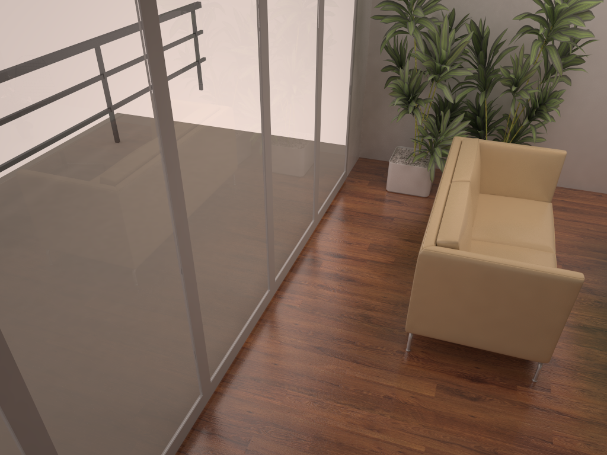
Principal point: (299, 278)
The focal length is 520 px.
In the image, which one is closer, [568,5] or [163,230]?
[163,230]

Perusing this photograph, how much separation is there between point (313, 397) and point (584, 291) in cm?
230

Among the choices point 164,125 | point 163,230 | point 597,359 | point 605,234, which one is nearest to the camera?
point 164,125

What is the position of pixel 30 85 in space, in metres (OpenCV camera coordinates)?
(-0.73, -0.52, 1.41)

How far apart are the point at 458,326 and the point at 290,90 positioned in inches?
71.0

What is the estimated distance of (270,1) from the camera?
276 centimetres

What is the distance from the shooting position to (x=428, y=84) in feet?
16.9

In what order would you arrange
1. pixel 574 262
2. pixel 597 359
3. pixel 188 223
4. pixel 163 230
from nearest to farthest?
pixel 163 230 → pixel 188 223 → pixel 597 359 → pixel 574 262

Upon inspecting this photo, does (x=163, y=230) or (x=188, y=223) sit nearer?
(x=163, y=230)

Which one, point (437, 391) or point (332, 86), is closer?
point (437, 391)

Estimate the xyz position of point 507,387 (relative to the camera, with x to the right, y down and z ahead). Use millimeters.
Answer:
(1264, 662, 3181)

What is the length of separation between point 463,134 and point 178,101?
3.26 meters

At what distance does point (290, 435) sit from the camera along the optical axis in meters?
2.89

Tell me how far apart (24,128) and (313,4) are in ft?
8.31

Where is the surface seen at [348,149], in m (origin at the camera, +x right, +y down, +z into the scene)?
(0.49, -1.30, 5.25)

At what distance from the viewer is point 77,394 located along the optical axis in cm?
188

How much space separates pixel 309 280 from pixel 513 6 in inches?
119

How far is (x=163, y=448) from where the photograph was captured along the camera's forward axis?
2.64m

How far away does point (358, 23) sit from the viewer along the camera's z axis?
462cm

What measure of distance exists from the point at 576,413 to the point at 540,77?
2934 millimetres

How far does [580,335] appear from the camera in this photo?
11.7 ft

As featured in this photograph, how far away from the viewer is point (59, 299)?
169 centimetres

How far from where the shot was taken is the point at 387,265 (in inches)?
165
